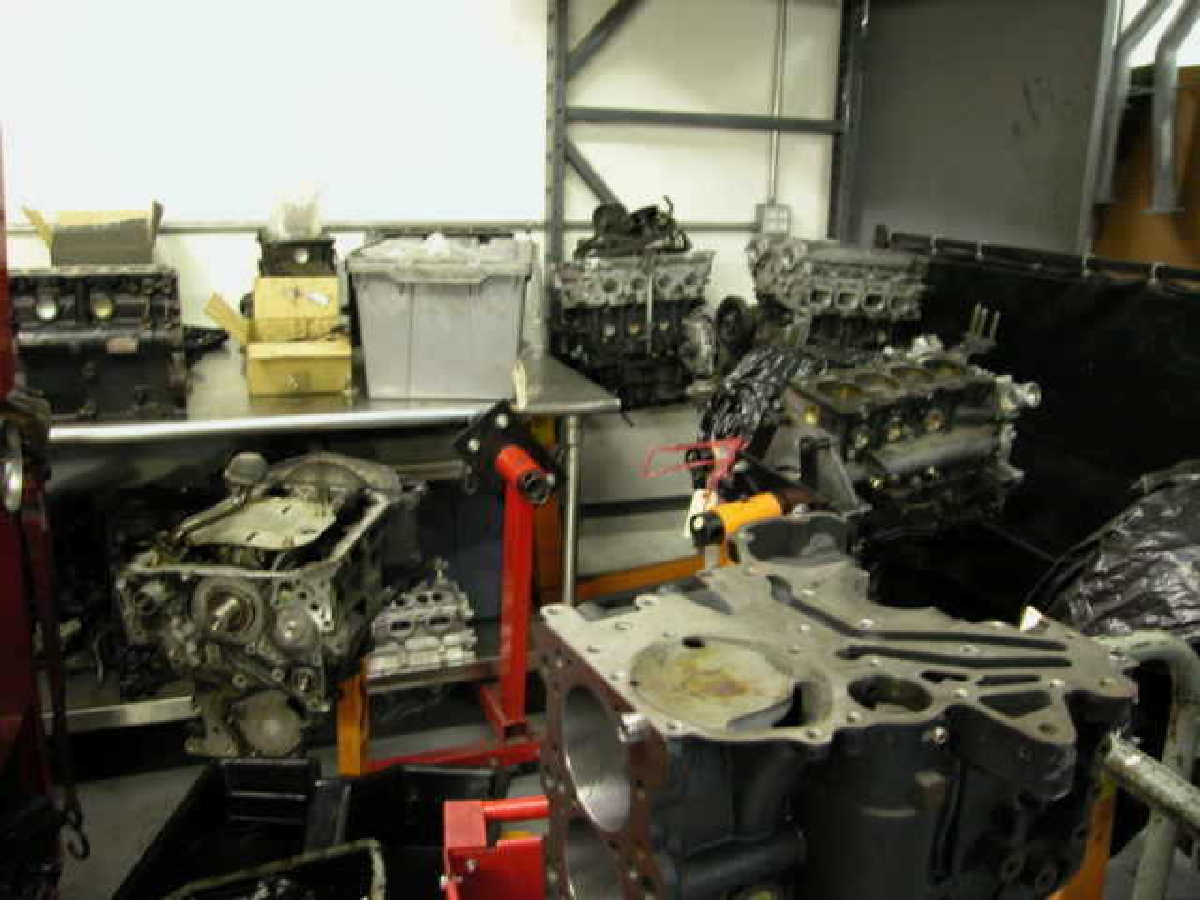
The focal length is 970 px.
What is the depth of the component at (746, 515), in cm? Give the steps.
Edges: (721, 524), (780, 497)
Physical span ≈ 11.9 cm
Apparent span = √((780 − 721)² + (524 − 497)²) = 65 px
Distance = focal length × physical span ÷ apparent span = 970 × 11.9 ÷ 65 = 177.6 cm
